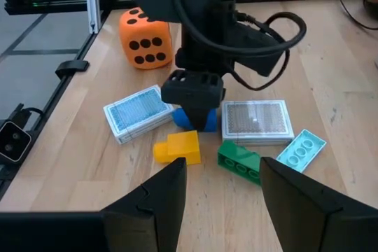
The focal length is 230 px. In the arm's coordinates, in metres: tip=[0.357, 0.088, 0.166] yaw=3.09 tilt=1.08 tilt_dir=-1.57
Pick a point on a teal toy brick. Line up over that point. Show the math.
Teal toy brick: pixel (302, 151)
Where the gripper would land: (228, 248)
Gap right in the image: about 0.101 m
Gap up in the image: about 0.104 m
Image right, in the arm's axes = (cos(yaw), sin(yaw)) = (cos(3.09), sin(3.09)) = (-0.999, 0.052)
Image up, in the arm's axes = (-sin(yaw), cos(yaw)) = (-0.052, -0.999)
Move = gap right * image right + gap up * image up = 0.101 * (-0.999, 0.052) + 0.104 * (-0.052, -0.999) = (-0.106, -0.099) m
New position = tip + move = (0.357, 0.088) + (-0.106, -0.099) = (0.251, -0.011) m
Distance to move = sqrt((-0.106)^2 + (-0.099)^2) = 0.145 m
Lined up to begin with (within 0.02 m)? 0.145 >= 0.02, so no
